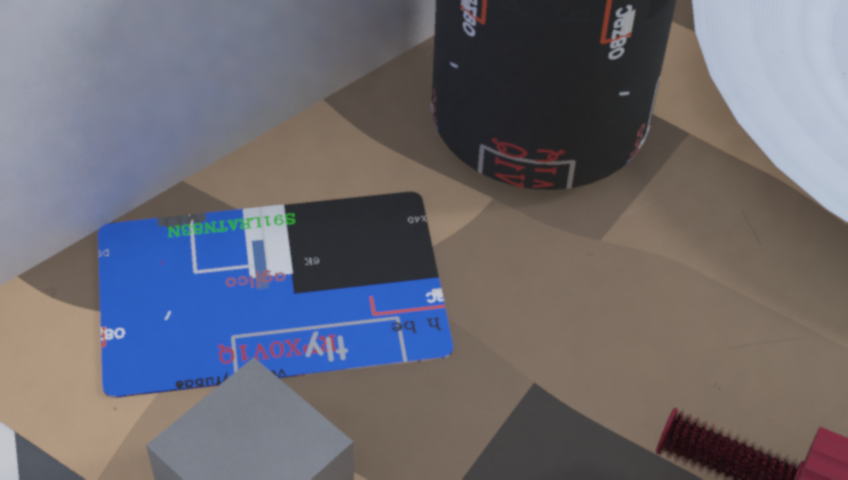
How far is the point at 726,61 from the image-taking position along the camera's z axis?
40.5 centimetres

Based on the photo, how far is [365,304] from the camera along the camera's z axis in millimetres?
370

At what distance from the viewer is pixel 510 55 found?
0.354 metres

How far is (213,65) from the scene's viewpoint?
37.4 cm

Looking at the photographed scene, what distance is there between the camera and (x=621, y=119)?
0.375 m

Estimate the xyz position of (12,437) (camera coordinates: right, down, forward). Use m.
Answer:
(-0.097, 0.047, 0.346)

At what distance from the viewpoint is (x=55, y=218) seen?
37.0 centimetres

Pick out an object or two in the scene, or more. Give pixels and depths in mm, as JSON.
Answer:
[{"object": "bolt", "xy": [748, 461], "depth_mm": 326}]

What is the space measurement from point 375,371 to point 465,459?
0.033 meters

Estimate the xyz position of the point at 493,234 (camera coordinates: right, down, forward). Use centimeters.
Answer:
(1.8, -0.1, 38.7)

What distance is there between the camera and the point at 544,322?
36.9cm

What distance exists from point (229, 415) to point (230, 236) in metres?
0.079

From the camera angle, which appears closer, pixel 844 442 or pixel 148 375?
pixel 844 442

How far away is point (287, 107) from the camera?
1.334 ft

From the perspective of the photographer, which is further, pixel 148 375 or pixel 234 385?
pixel 148 375

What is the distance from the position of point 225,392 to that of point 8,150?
8.1 cm

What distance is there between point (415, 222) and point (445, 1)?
0.060 m

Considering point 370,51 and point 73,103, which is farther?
point 370,51
